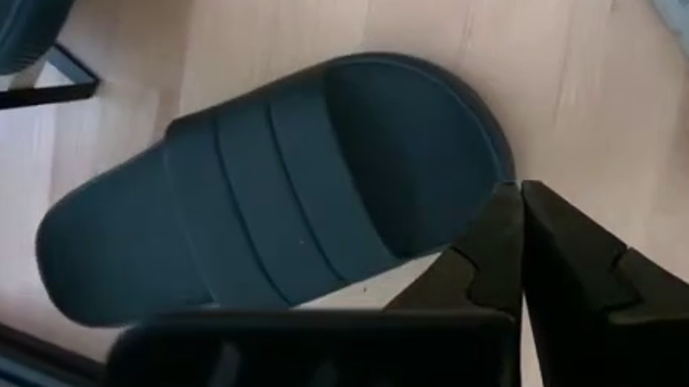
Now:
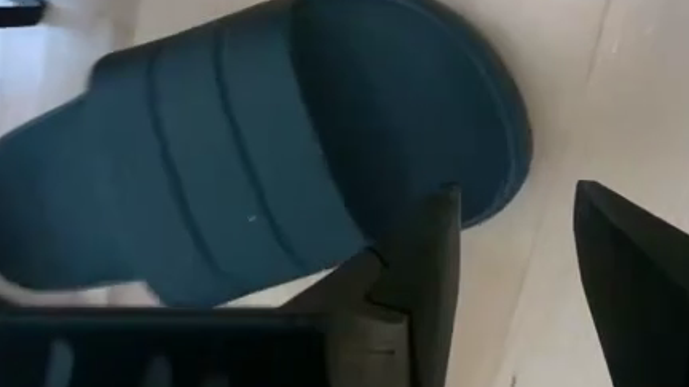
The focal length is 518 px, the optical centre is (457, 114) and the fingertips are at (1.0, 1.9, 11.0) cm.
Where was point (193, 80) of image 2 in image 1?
[251, 137]
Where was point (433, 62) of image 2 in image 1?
[435, 113]
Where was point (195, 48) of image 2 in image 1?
[250, 111]
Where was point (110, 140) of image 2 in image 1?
[185, 187]
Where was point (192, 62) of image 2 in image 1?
[248, 123]
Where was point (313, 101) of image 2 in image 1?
[344, 148]
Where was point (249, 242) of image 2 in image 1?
[300, 262]
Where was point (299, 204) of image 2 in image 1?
[338, 229]
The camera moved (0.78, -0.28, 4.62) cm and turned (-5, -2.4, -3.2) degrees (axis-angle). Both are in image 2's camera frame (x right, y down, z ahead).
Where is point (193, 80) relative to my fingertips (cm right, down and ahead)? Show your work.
Match in image 1: (251, 137)
Lens distortion: small
Without the rotation = (251, 137) rotated by (5, 2.4, 3.2) degrees = (276, 81)
Parallax in x = 276 - 193 = 83 px
Pixels from centre = 276 - 457 = -181 px
Depth = (focal length * move right - pixels from centre * move ahead) / parallax = (518 * 0.78 - (-181) * 4.62) / 83 = (404.04 - (-836.22)) / 83 = 1240.26 / 83 = 14.9 cm
Right of the camera = (x - centre x) * depth / focal length = (193 - 457) * 14.9 / 518 = -7.6 cm
Down from the camera = (y - centre y) * depth / focal length = (80 - 114) * 14.9 / 518 = -1.0 cm
Offset = (right, down, depth) - fingertips = (-7.6, -1.0, 14.9) - (1.0, 1.9, 11.0) = (-8.6, -2.9, 3.9) cm
Is that point where the fingertips would close? no
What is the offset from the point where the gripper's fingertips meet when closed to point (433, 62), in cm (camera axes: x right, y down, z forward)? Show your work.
Match in image 1: (435, 113)
Lens distortion: small
Without the rotation = (435, 113) rotated by (5, 2.4, 3.2) degrees = (458, 67)
Parallax in x = 458 - 433 = 25 px
Pixels from centre = 458 - 457 = 1 px
Depth = (focal length * move right - pixels from centre * move ahead) / parallax = (518 * 0.78 - 1 * 4.62) / 25 = (404.04 - 4.62) / 25 = 399.42 / 25 = 16.0 cm
Right of the camera = (x - centre x) * depth / focal length = (433 - 457) * 16.0 / 518 = -0.7 cm
Down from the camera = (y - centre y) * depth / focal length = (62 - 114) * 16.0 / 518 = -1.6 cm
Offset = (right, down, depth) - fingertips = (-0.7, -1.6, 16.0) - (1.0, 1.9, 11.0) = (-1.7, -3.5, 5.0) cm
Is that point where the fingertips would close? no
